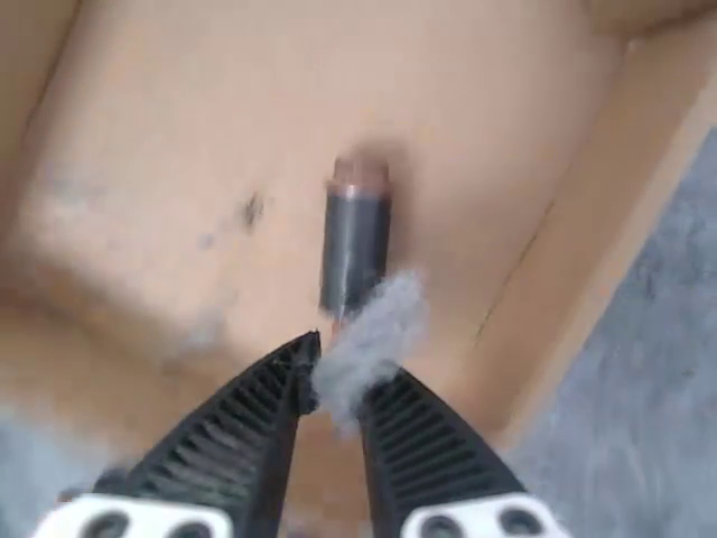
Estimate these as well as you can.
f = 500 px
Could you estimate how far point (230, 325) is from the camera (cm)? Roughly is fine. Somewhere near 16 centimetres.
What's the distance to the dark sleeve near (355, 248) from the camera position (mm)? That's 147 millimetres.
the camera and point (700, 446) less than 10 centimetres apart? Nope
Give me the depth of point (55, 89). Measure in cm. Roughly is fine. I'd estimate 15 centimetres.
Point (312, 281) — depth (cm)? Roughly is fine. 16 centimetres.
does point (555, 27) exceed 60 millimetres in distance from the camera Yep
